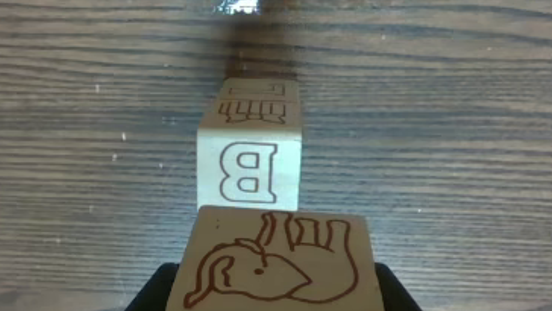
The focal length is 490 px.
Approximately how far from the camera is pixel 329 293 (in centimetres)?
7.7

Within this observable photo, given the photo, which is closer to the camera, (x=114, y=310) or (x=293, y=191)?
(x=293, y=191)

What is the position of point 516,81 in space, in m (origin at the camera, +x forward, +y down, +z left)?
(0.194, -0.029, -0.094)

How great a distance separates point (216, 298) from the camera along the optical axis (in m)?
0.075

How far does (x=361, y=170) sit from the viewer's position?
20.9cm

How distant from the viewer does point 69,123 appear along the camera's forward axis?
0.204 metres

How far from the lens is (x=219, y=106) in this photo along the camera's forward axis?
6.22 inches

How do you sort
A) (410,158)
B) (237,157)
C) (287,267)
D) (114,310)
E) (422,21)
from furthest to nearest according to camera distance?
(114,310), (410,158), (422,21), (237,157), (287,267)

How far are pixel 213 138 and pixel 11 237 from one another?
0.463 ft

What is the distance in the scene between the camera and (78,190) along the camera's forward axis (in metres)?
0.215

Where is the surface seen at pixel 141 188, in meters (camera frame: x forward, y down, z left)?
(0.215, 0.014, 0.059)

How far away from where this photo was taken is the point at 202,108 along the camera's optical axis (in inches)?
7.90

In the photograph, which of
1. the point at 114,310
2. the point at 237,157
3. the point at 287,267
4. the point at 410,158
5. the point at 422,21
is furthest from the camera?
the point at 114,310

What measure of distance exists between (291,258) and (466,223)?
15.7cm

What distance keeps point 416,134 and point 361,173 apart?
0.028 meters

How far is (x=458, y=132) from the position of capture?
7.97 inches

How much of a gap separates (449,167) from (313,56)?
74mm

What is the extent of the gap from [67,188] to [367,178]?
0.131 meters

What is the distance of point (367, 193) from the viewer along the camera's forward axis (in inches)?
8.40

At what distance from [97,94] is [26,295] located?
0.110m

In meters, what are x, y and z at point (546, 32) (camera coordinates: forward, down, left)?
(0.187, -0.047, -0.103)

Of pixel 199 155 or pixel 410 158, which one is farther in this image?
pixel 410 158
